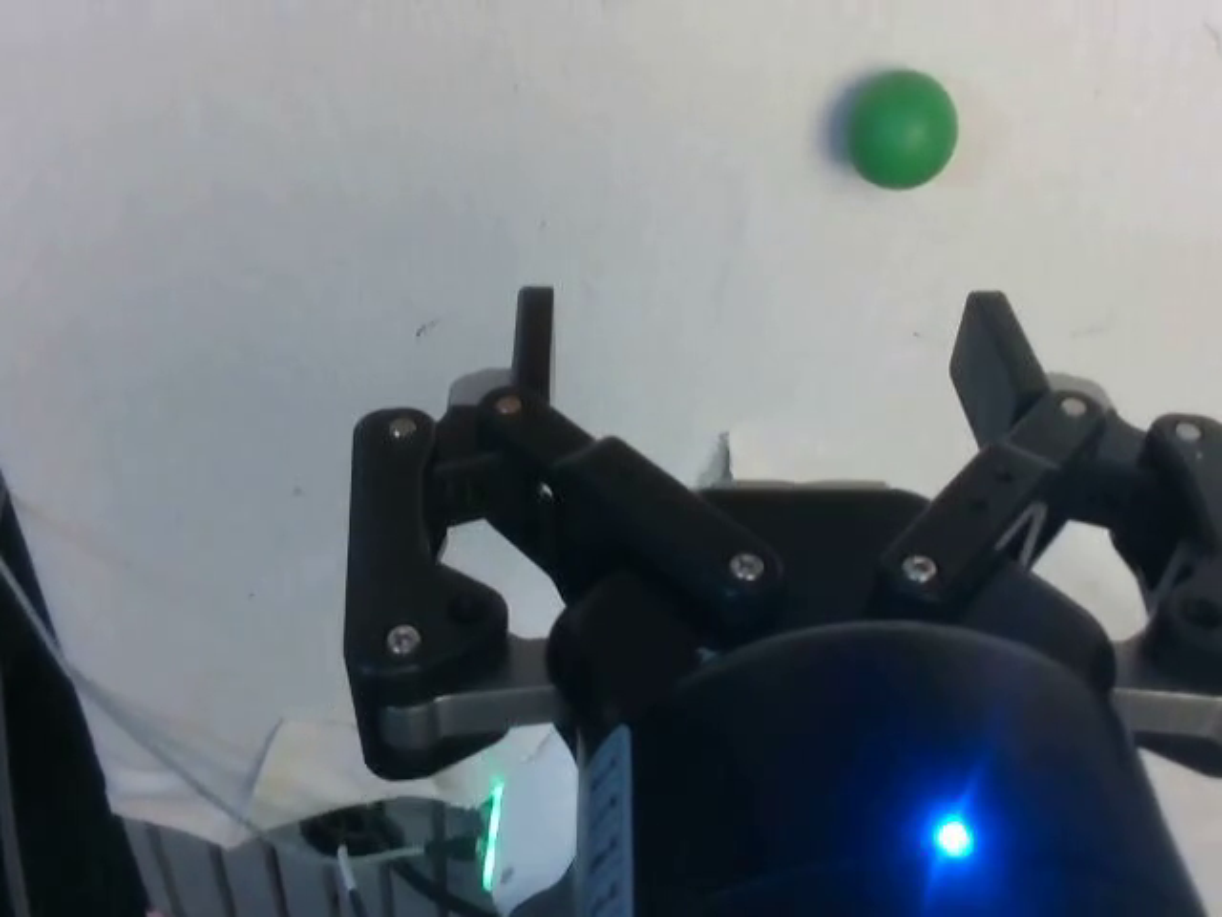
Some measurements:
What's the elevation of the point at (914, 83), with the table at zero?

Its height is 0.025 m.

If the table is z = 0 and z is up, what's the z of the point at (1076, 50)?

It's 0.000 m up.

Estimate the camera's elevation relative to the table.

The camera is at 0.467 m.

